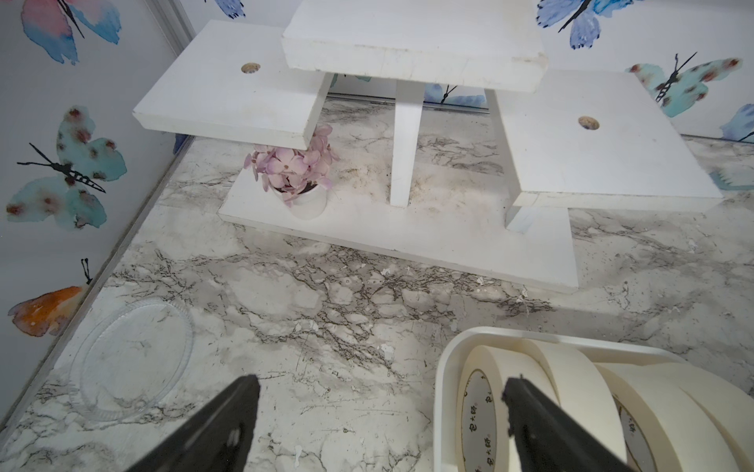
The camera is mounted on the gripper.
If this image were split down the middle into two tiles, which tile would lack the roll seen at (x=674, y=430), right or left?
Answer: Left
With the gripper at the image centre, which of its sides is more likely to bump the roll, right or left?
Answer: Right
